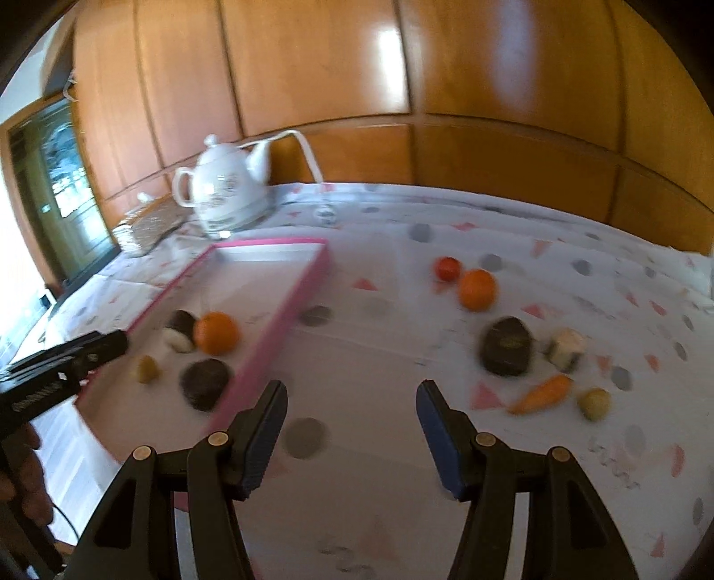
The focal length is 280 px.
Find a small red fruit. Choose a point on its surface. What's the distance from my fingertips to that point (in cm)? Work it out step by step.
Where the fingertips would meet: pixel (353, 386), depth ≈ 12.9 cm
Small red fruit: pixel (447, 268), depth ≈ 26.9 cm
Ahead = object depth - fingertip depth = 26.9 - 12.9 = 14.0 cm
Right of the fingertips ≈ 9.8 cm
Down from the fingertips ≈ -8.0 cm
Distance = √(ahead² + right² + down²) = √(14.0² + 9.8² + (-8.0)²) = 18.9 cm
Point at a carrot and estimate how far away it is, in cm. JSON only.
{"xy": [549, 393], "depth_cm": 15.0}
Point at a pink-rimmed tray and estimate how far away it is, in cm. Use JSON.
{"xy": [261, 283], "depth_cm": 30.4}
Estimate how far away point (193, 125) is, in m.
0.500
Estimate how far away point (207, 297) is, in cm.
30.0
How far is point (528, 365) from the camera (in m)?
0.170
